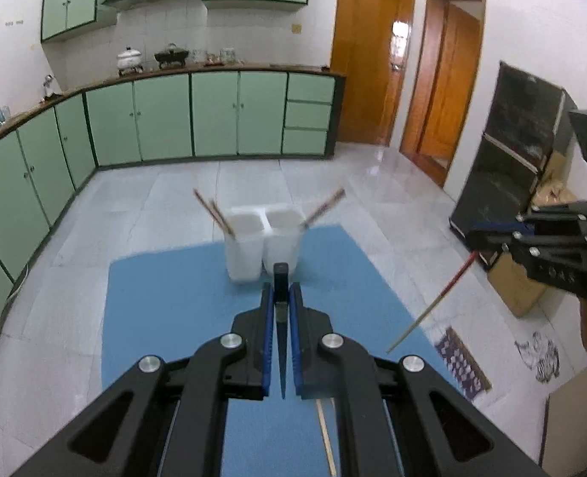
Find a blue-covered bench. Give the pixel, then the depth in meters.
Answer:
[177,302], 0.447 meters

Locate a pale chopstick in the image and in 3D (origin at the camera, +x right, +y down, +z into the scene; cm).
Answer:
[326,438], at (5.1, 28.8, 29.4)

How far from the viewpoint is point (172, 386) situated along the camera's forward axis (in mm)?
61

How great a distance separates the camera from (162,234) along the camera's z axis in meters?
1.328

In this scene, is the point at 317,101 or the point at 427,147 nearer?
the point at 317,101

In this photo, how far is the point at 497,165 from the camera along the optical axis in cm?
119.6

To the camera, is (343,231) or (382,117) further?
(382,117)

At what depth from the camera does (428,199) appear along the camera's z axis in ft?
6.527

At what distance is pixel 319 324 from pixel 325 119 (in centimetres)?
219.0

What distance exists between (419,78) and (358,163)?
4.251 ft

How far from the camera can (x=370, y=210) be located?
5.687 ft

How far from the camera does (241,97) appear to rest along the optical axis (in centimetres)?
176.0

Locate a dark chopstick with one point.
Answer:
[280, 332]

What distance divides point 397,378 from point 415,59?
313.5 centimetres

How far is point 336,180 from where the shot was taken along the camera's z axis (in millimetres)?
2007

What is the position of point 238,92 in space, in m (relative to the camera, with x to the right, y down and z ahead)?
(-0.406, -1.099, 1.730)

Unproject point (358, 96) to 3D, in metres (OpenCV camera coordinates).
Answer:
(0.706, -1.494, 2.441)

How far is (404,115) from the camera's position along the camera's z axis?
258.2 cm

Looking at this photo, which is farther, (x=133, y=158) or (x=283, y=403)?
(x=133, y=158)

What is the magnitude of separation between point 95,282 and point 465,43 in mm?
3909
